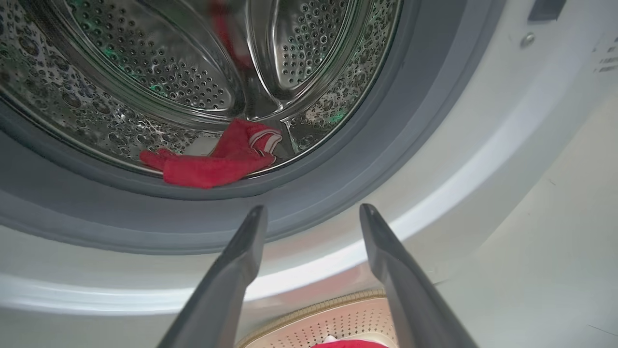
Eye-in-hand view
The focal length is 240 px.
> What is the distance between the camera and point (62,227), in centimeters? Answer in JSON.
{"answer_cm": 13.5}
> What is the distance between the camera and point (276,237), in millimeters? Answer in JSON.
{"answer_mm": 190}
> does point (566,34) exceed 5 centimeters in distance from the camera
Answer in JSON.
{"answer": true}
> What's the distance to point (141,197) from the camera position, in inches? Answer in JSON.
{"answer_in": 7.0}
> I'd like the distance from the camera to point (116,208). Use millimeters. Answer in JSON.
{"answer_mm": 162}
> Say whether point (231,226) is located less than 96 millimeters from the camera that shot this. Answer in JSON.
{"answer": false}
